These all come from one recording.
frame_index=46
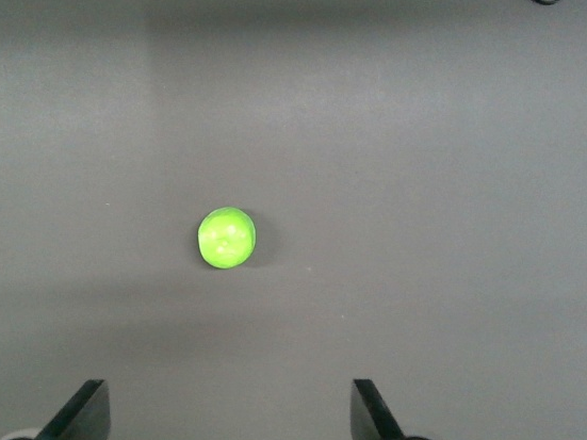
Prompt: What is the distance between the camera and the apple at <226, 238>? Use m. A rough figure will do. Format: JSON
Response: {"estimate_m": 0.51}

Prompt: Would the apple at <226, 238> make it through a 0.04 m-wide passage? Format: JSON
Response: {"estimate": false}

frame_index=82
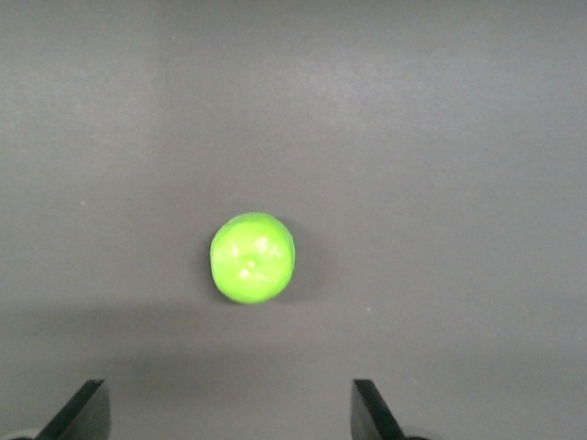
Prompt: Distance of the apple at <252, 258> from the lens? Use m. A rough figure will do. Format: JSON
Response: {"estimate_m": 0.33}

